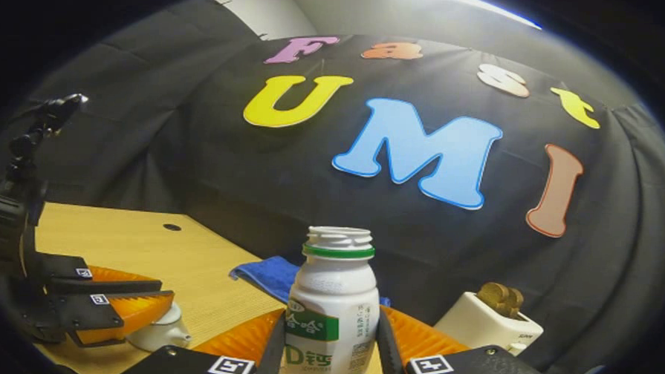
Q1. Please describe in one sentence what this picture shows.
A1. A gripper with orange fingers is positioned at a white bottle with a green band, with a wooden table, a toaster, a blue cloth and large colourful letters on a black backdrop behind it.

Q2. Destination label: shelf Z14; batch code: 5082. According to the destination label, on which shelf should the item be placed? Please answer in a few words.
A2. Shelf Z14

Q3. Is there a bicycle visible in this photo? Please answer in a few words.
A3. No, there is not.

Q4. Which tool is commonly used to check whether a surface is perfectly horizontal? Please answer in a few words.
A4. A spirit level

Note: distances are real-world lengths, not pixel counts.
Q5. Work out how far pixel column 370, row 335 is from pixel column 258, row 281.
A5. 14.6 in

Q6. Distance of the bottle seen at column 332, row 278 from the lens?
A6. 4.4 in

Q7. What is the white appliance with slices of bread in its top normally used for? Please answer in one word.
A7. Toasting

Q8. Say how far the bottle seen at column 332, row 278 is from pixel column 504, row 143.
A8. 22.5 in

